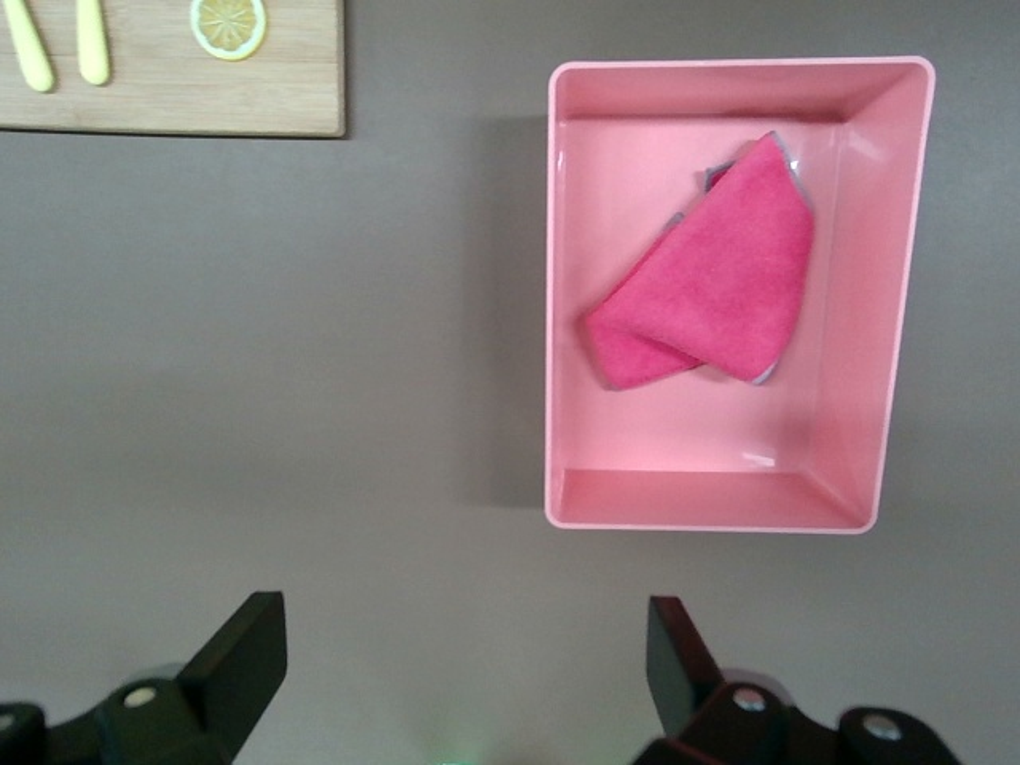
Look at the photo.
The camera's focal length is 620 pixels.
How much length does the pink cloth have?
0.194 metres end to end.

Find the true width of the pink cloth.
Just about 0.136 metres.

